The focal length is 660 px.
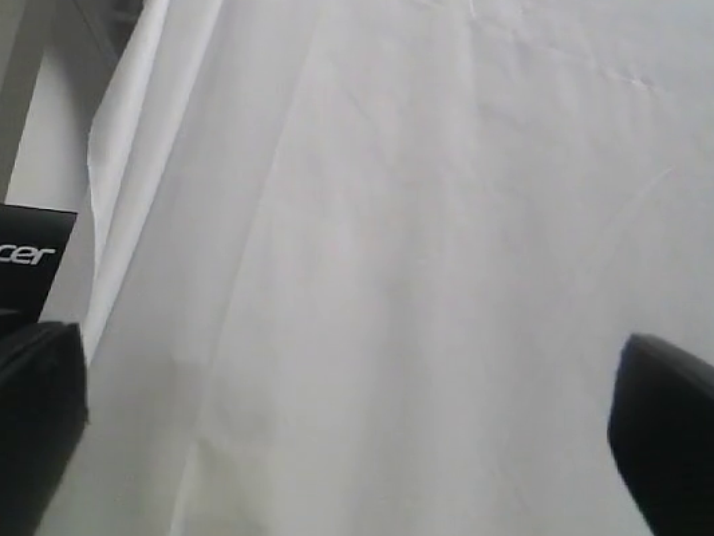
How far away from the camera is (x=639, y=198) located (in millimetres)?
800

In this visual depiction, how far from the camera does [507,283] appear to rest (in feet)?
2.475

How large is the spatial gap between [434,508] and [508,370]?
16.1 centimetres

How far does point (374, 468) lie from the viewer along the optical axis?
0.683m

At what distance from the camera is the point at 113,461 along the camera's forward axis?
0.637 metres

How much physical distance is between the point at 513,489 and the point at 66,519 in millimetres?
437

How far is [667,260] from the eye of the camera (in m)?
0.790

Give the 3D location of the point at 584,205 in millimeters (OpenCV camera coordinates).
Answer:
(273, -75, 790)

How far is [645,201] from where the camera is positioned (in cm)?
80.0

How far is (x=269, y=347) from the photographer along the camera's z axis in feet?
2.209

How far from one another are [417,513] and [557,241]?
0.341 m

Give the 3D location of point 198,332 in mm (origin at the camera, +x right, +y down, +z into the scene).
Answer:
(-157, 64, 660)

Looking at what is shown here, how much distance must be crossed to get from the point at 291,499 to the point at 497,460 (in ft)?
0.713

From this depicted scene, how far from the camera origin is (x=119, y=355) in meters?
0.647

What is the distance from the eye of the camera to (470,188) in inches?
30.66

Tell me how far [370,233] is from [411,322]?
11.0 cm

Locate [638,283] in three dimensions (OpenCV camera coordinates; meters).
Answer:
(0.328, 0.017, 0.776)

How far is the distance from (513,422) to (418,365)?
4.69 inches
